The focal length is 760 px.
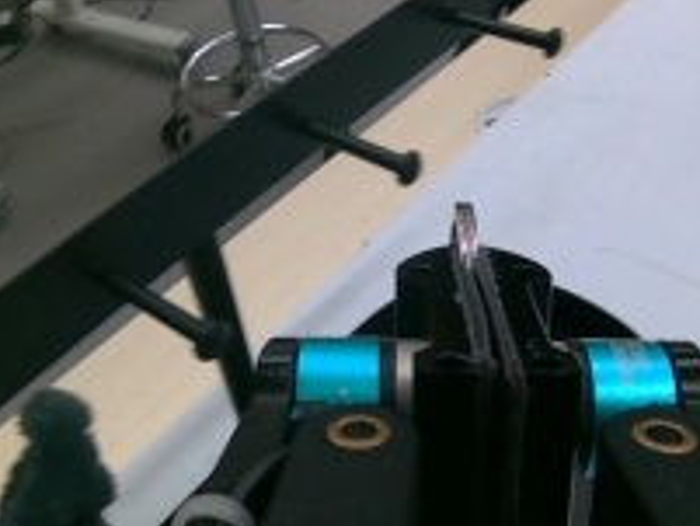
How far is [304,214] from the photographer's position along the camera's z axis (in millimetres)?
473

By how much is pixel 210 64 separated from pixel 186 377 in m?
1.411

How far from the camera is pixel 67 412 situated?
7.22 inches

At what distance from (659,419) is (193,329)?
10.8 centimetres

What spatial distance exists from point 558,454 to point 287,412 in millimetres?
30

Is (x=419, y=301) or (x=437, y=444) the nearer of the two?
(x=437, y=444)

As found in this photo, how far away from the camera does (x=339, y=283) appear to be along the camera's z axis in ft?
1.344

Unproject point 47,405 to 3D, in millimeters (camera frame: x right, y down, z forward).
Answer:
(-71, 34, 182)

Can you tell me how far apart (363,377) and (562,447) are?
2.3cm

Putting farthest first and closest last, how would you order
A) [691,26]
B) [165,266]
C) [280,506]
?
[691,26] > [165,266] > [280,506]

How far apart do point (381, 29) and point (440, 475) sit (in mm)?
161

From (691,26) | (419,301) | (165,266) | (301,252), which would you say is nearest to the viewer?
(419,301)

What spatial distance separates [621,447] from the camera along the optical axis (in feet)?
0.221

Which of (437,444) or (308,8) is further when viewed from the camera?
(308,8)

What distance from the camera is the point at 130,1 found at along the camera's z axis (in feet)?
6.743

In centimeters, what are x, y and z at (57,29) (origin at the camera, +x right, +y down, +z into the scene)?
(-74.9, -60.1, 198.6)

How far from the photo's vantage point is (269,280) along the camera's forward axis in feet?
1.416

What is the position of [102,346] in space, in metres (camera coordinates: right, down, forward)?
(-0.133, 0.045, 0.416)

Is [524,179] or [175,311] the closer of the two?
[175,311]

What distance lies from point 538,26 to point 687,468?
1.949 feet

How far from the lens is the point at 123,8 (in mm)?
2040

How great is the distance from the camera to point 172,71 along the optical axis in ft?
5.922

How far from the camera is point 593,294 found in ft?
1.268
